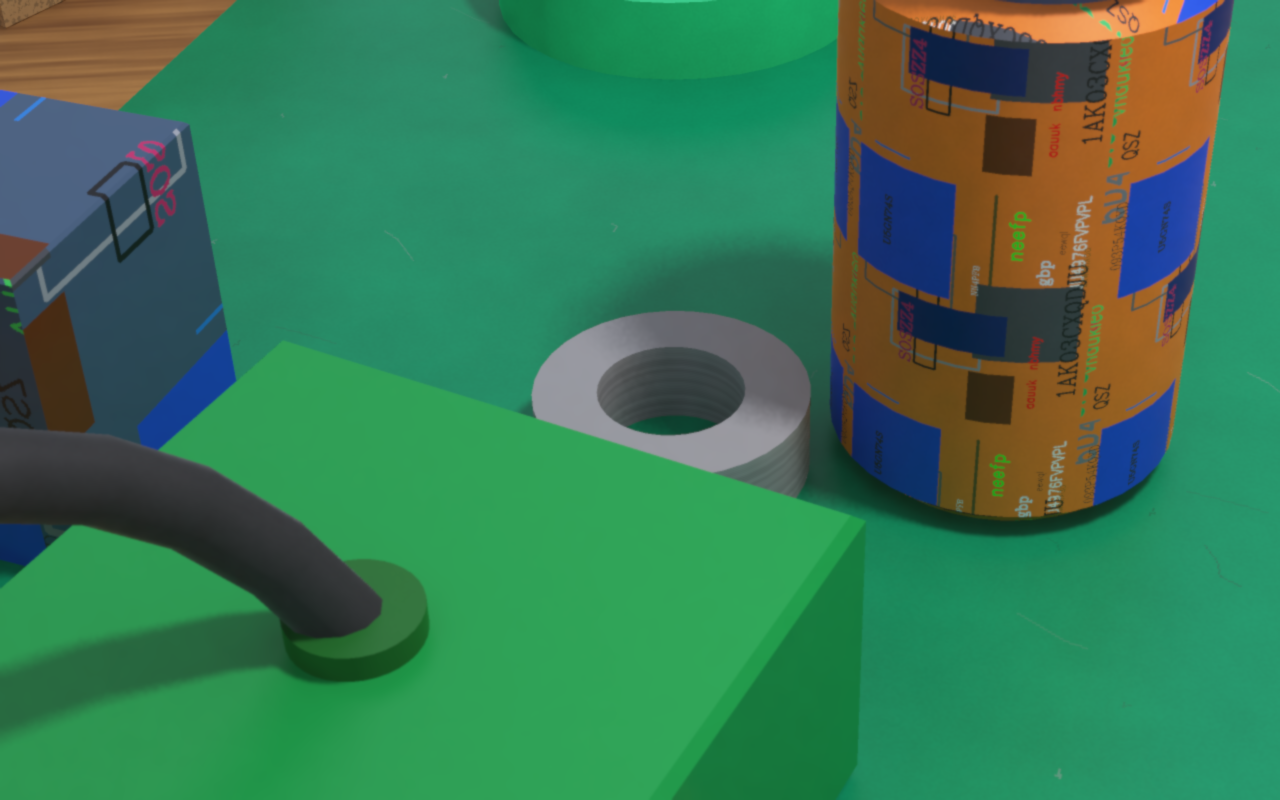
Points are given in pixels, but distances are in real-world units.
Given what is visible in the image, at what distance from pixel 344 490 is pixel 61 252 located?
0.289 ft

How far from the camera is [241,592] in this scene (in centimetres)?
35.0

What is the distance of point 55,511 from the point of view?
0.292m

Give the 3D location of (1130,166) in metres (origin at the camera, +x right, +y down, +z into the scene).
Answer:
(0.091, -0.043, 0.399)

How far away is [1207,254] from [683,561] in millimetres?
232

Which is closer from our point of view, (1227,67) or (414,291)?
(414,291)

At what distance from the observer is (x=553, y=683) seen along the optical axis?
13.03 inches

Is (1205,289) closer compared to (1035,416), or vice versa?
(1035,416)

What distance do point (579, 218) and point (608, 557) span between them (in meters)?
0.215

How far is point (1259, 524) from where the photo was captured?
0.451 m

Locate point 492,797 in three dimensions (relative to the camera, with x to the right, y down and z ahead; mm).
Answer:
(-21, 58, 313)

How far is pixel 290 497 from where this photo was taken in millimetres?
370

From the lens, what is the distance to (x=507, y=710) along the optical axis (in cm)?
32.7

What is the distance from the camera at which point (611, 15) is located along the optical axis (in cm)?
60.6

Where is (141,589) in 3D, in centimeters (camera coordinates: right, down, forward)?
(-8.1, 3.1, 35.2)

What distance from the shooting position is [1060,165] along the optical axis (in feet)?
1.298

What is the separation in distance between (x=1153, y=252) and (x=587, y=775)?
0.168m

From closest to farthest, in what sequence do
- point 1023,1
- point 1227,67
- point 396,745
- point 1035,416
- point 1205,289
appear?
point 396,745, point 1023,1, point 1035,416, point 1205,289, point 1227,67

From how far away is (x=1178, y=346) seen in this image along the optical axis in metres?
0.443

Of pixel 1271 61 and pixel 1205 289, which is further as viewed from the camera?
pixel 1271 61

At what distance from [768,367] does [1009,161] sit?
0.091 metres

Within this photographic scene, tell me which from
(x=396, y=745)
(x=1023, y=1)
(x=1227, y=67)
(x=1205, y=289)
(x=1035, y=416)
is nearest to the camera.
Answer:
(x=396, y=745)

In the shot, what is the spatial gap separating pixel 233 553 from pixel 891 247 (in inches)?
6.27
